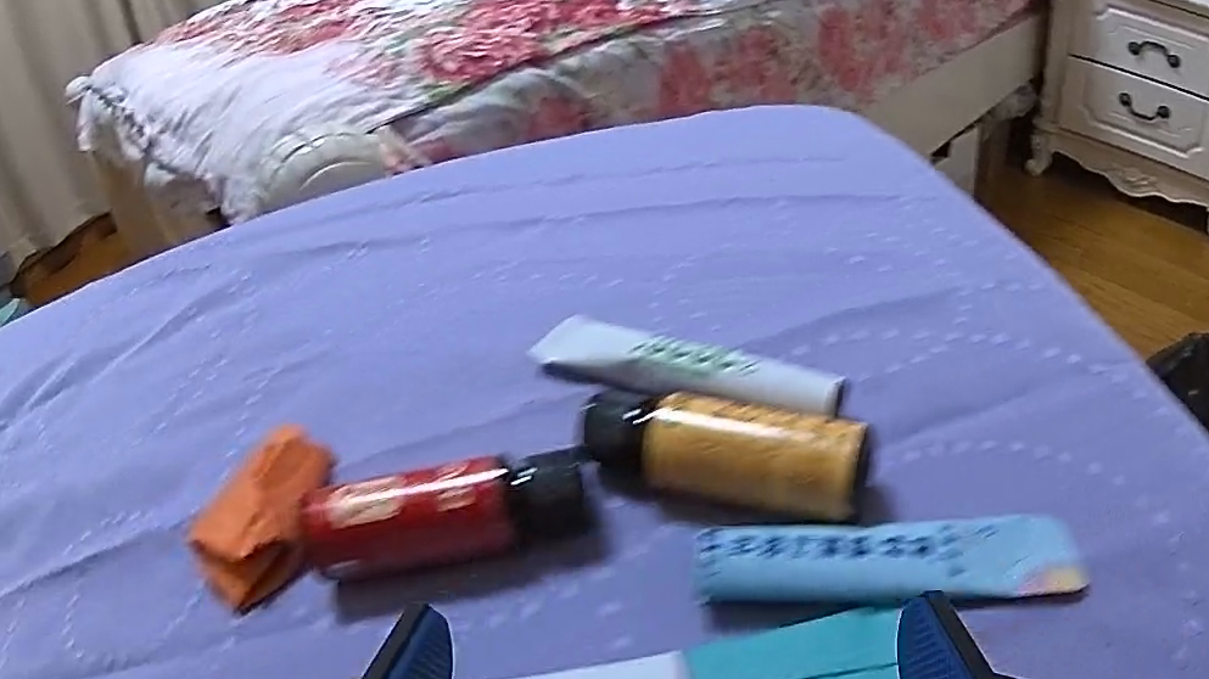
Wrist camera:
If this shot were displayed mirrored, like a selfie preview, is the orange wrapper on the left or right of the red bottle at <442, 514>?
right
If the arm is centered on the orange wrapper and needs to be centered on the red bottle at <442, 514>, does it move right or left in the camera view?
right
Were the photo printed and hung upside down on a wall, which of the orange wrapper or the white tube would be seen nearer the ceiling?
the orange wrapper
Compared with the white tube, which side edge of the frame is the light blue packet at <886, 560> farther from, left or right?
left
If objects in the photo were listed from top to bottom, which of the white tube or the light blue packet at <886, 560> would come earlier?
the white tube
